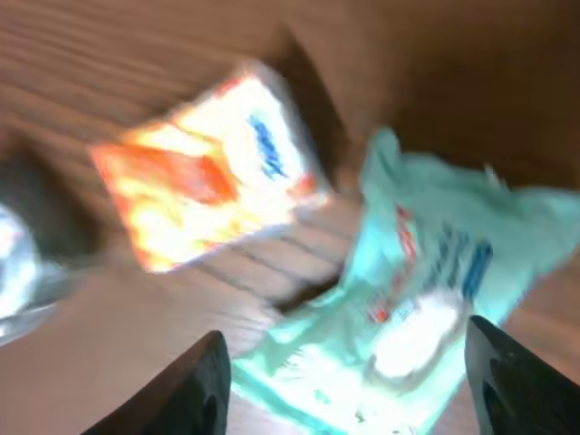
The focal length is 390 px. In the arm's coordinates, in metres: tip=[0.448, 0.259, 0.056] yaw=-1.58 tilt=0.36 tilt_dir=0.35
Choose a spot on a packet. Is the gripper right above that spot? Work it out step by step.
Packet: at (213, 177)
Going straight down, the gripper lands at: (356, 286)
Offset right in the image ≈ -0.047 m
Offset up in the image ≈ 0.045 m
Image right, in the arm's axes = (cos(yaw), sin(yaw)) = (cos(-1.58), sin(-1.58)) = (-0.009, -1.000)
Image up, in the arm's axes = (-sin(yaw), cos(yaw)) = (1.000, -0.009)
Move = offset right × image right + offset up × image up = -0.047 × (-0.009, -1.000) + 0.045 × (1.000, -0.009) = (0.045, 0.047) m
Target = tip + move = (0.448, 0.259) + (0.045, 0.047) = (0.493, 0.306) m
Length of the move = √(0.045² + 0.047²) = 0.065 m
Lined up (within 0.02 m)? 0.065 ≥ 0.02, so no
